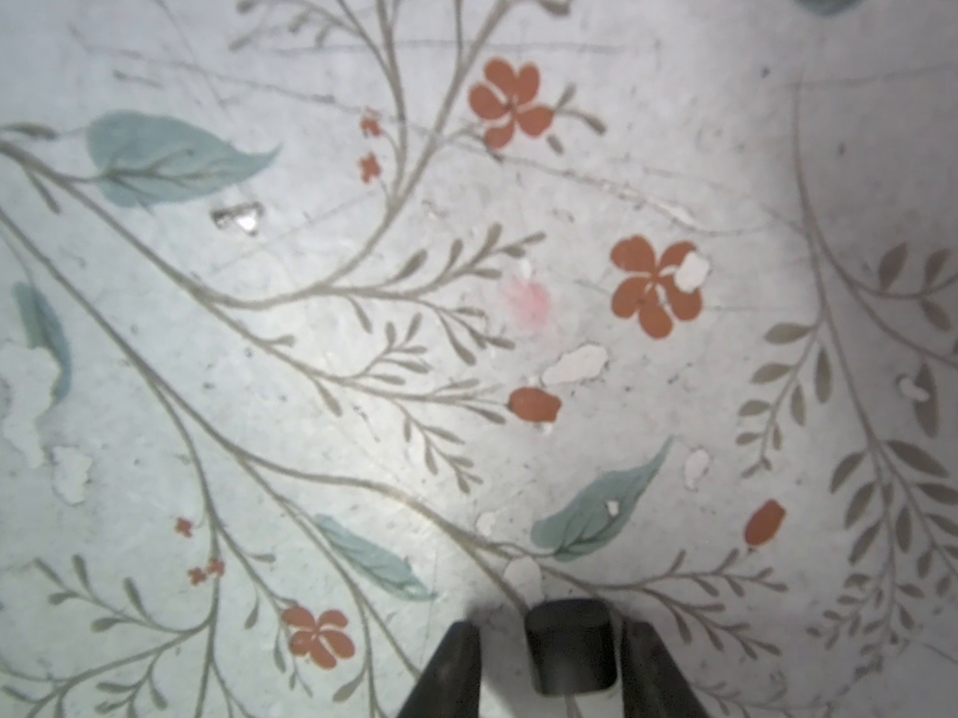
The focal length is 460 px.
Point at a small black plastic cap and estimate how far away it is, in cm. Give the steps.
Position in the image: (571, 628)
Opposite edges: (529, 652), (613, 640)
Span in pixels = √((613 - 529)² + (652 - 640)²) = 85 px
Real span ≈ 1.7 cm
Distance from the camera = focal length × real span / span in pixels = 460 × 1.7 / 85 = 9.2 cm
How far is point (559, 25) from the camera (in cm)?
7.2
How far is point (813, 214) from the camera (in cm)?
7.7
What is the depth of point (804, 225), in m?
0.077
